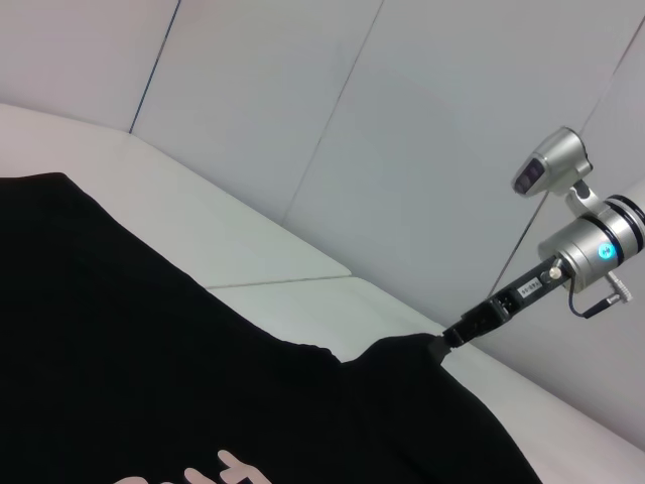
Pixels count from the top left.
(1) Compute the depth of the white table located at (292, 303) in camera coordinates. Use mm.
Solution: 730
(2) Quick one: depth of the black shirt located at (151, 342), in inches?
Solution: 19.4
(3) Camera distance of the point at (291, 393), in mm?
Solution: 511
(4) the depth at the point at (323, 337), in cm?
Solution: 67.1
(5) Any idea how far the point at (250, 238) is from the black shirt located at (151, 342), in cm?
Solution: 41.9
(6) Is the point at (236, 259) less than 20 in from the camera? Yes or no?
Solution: no
